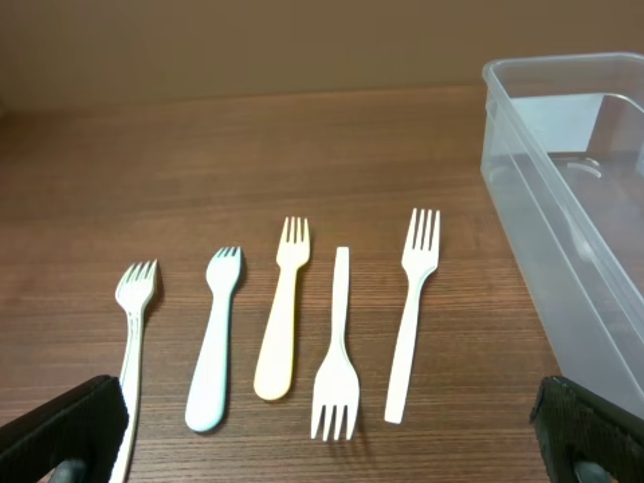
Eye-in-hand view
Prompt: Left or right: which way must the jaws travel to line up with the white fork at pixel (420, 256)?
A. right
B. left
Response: A.

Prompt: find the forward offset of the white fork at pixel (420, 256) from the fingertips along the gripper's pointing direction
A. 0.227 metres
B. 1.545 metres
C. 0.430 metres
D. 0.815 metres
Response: A.

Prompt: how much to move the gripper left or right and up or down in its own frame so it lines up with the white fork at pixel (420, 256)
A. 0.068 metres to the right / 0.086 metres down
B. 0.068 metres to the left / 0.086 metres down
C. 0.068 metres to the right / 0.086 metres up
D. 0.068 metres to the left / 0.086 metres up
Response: A.

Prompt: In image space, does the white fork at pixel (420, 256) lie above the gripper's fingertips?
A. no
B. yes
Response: B.

